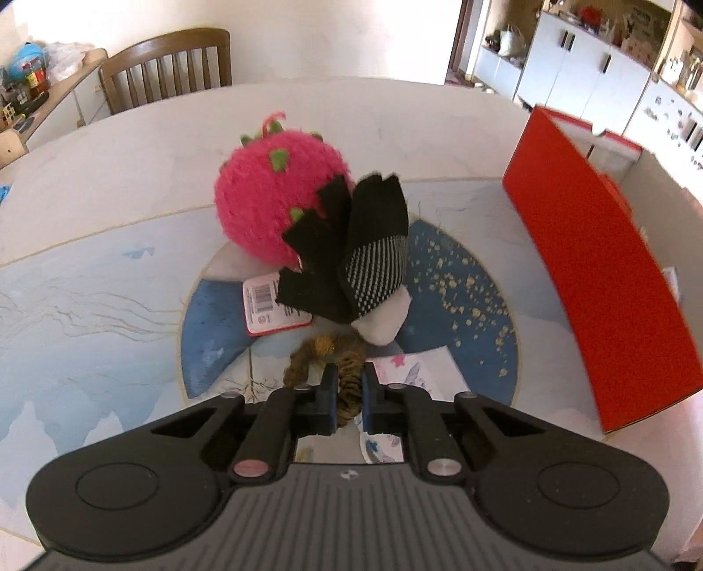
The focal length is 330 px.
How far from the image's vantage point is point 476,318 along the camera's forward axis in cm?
23.4

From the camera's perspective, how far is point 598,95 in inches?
51.54

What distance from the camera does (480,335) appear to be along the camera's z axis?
0.743 ft

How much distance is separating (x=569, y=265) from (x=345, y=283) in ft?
0.626

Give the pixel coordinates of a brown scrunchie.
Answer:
(347, 386)

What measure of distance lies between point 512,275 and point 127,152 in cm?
46.9

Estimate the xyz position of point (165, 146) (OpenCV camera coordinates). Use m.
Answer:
(-0.229, -0.183, 0.338)

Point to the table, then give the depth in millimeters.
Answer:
[88, 272], 231 millimeters

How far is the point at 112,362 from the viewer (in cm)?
19.2

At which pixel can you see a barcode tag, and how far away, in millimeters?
(268, 303), 226 millimeters

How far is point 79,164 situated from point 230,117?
9.23 inches

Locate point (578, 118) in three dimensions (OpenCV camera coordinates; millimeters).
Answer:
(240, -181, 244)

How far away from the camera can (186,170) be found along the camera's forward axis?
31.0 cm

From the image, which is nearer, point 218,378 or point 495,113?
point 218,378

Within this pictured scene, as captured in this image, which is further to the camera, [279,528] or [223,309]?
[223,309]

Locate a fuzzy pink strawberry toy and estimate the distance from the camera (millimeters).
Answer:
(268, 197), 189 millimeters

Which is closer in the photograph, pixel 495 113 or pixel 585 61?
pixel 495 113

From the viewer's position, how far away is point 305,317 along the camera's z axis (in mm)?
222

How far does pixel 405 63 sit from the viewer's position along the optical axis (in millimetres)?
1043

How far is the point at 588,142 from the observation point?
26.3 centimetres

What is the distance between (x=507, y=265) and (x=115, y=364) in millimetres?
327

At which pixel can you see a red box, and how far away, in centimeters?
[598,263], 19.1 centimeters
